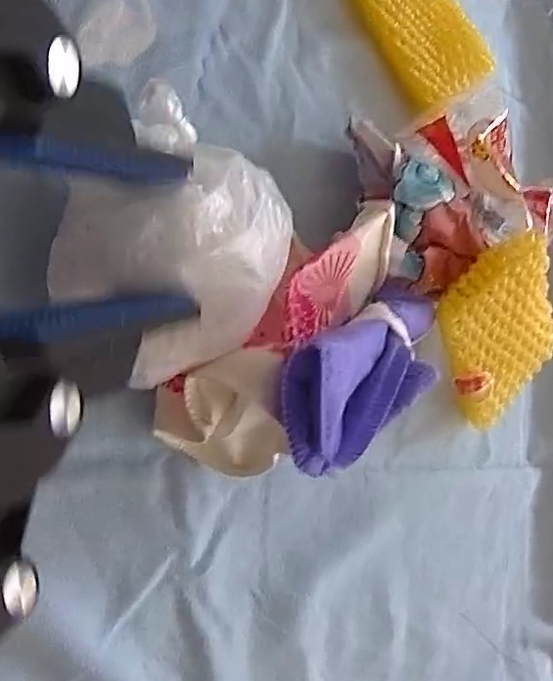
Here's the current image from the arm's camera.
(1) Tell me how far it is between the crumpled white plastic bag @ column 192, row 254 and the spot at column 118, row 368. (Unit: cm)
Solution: 3.4 centimetres.
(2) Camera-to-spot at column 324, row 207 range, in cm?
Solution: 21.6 centimetres.
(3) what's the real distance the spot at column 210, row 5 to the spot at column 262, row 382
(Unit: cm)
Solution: 13.8 centimetres.
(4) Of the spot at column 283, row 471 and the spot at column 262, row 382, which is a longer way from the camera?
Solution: The spot at column 283, row 471.
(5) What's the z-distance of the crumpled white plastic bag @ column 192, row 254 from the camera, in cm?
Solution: 12.1 centimetres.
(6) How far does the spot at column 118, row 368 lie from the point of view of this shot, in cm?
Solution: 9.7 centimetres.
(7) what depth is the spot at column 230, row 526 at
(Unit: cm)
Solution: 18.2 centimetres.
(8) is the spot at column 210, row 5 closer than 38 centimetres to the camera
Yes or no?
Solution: Yes.
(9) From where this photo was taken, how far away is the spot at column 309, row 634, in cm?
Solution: 19.7 centimetres.
